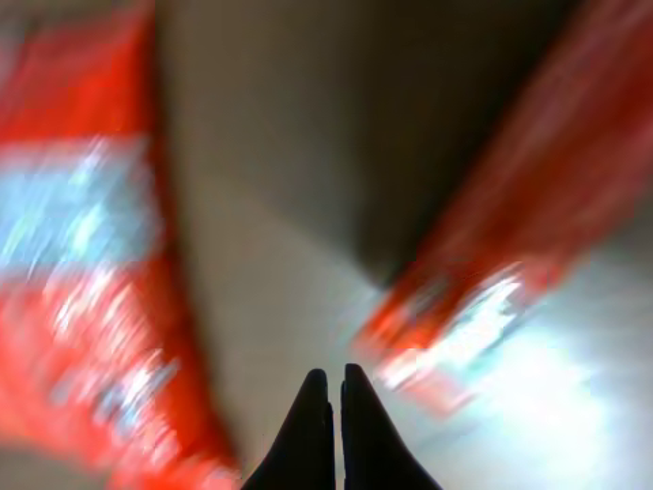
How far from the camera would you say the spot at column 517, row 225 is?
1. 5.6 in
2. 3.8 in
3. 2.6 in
2
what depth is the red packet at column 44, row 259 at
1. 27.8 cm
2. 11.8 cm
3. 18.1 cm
2
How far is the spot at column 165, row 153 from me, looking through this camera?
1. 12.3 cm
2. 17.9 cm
1
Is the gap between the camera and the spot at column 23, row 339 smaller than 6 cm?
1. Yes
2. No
2
